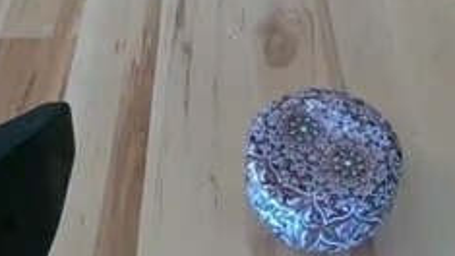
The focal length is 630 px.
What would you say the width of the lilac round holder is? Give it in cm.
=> About 6.0cm, judging by the image.
